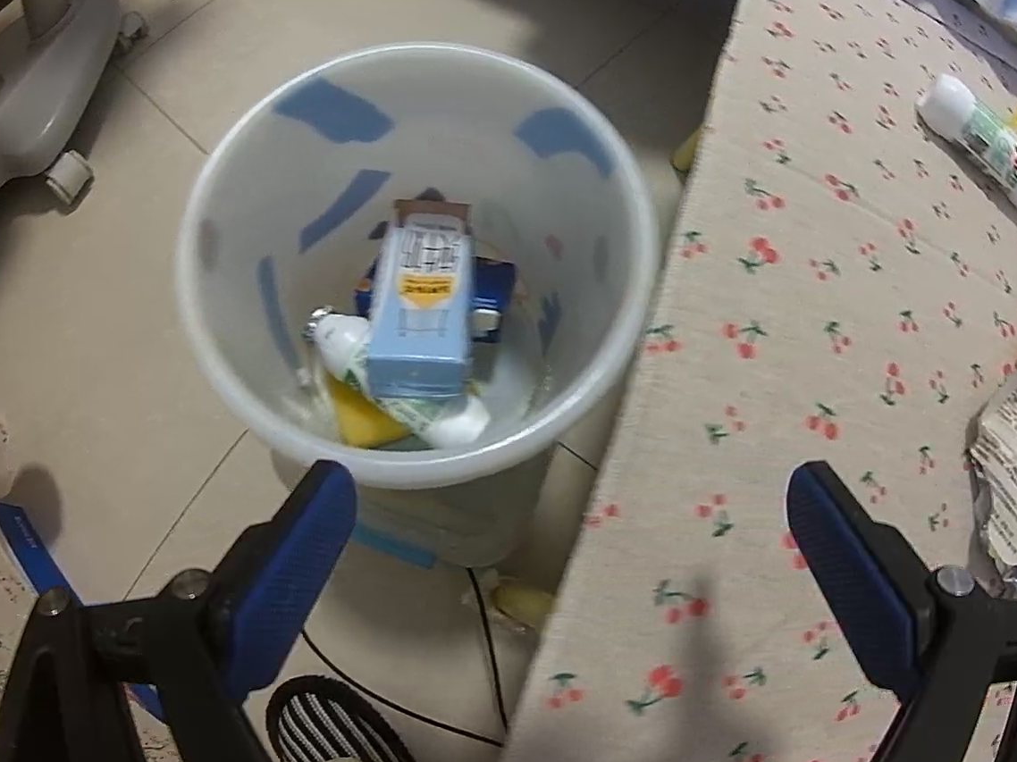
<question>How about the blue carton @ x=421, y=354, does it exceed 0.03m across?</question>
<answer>Yes.</answer>
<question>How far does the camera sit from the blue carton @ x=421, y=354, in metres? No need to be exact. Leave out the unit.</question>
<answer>0.25</answer>
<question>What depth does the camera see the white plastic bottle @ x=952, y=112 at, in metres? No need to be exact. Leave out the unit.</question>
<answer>0.24</answer>
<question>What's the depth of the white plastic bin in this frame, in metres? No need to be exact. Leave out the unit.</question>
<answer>0.24</answer>
